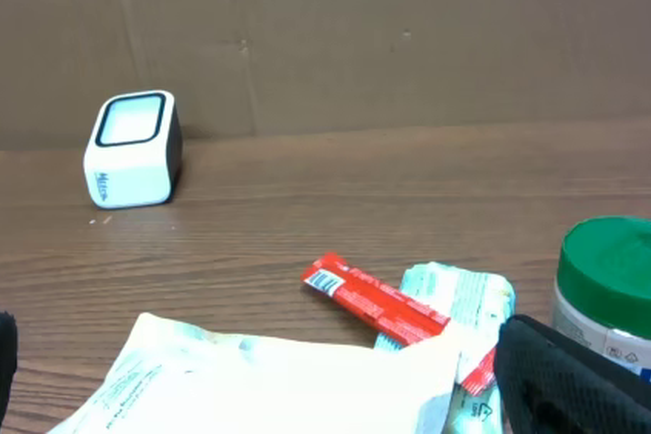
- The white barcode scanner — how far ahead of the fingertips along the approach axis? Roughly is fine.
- 39 centimeters
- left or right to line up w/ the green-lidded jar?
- right
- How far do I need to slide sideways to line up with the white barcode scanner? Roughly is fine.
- left by 13 centimeters
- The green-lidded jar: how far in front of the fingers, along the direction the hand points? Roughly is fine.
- 9 centimeters
